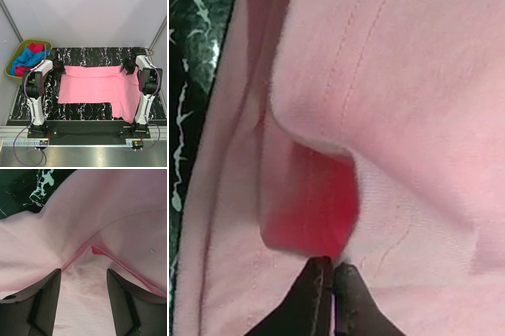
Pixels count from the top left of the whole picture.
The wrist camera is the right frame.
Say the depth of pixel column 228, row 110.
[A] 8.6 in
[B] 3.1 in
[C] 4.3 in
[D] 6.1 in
[D]
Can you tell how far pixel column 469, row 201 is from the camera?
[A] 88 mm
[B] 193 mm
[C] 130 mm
[B]
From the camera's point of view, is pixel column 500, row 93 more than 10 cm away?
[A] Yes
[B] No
[A]
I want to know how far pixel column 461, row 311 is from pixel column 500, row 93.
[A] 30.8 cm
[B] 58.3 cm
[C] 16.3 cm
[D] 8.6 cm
[D]
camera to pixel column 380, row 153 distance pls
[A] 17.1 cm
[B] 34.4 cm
[A]
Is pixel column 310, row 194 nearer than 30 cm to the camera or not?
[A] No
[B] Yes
[B]
